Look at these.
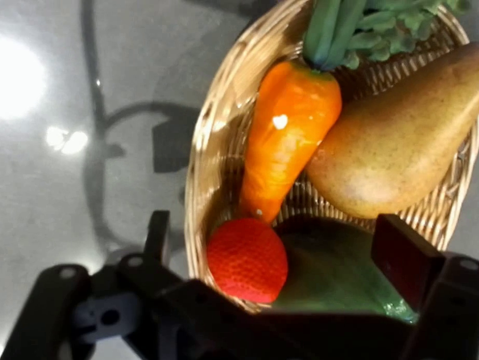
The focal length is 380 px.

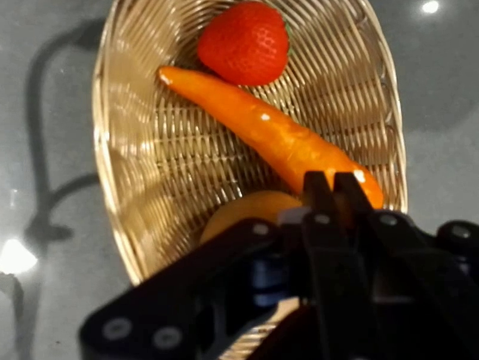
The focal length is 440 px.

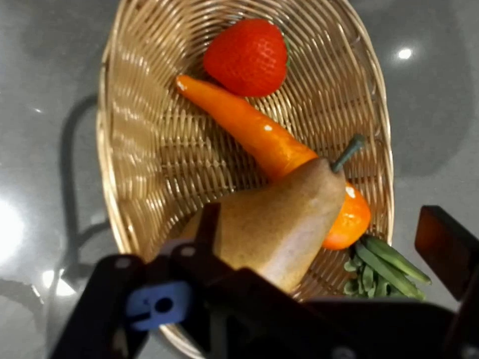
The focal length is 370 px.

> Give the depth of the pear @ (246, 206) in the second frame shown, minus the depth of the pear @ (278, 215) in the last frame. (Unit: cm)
6
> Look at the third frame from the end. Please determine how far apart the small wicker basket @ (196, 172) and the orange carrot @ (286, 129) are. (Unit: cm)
5
